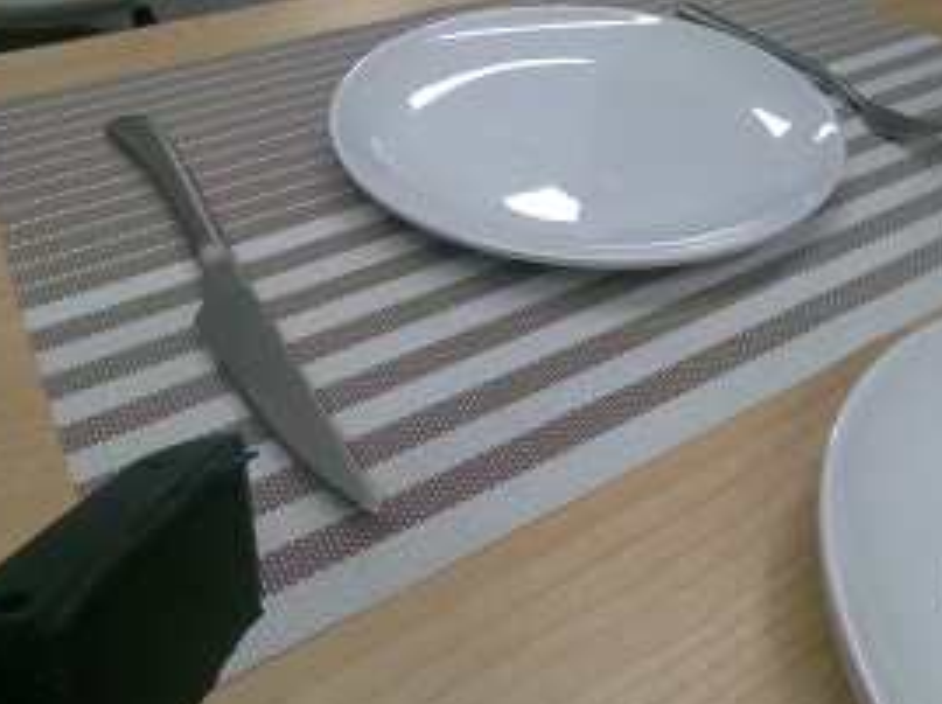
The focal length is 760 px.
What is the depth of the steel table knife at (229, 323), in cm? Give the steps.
True size ~ 2.0 cm
Edges: (203, 340), (260, 306)
Size in pixels = sqrt((260 - 203)**2 + (340 - 306)**2) = 66 px
Depth = focal length * true size / size in pixels = 760 * 2.0 / 66 = 23.0 cm
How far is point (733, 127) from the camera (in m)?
0.320
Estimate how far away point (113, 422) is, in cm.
21.0
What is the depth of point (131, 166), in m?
0.295
